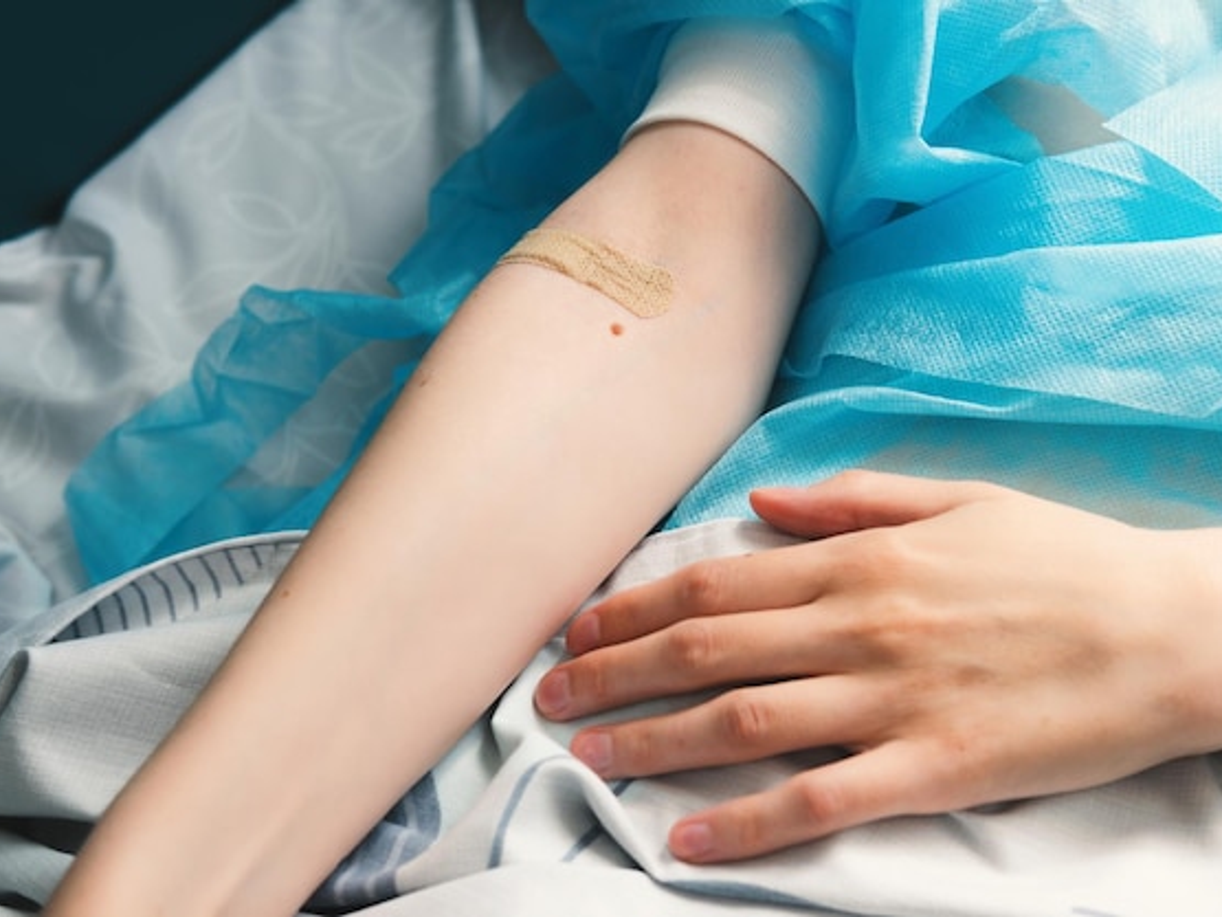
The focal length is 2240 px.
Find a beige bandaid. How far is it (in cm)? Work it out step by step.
Position in the image: (598, 269)
Edges: (519, 240), (671, 297)
Apparent span = √((671 − 519)² + (297 − 240)²) = 162 px
Physical span ≈ 4.6 cm
Distance = focal length × physical span ÷ apparent span = 2240 × 4.6 ÷ 162 = 63.6 cm
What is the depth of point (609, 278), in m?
0.635
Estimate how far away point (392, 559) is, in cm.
58.3
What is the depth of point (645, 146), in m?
0.665
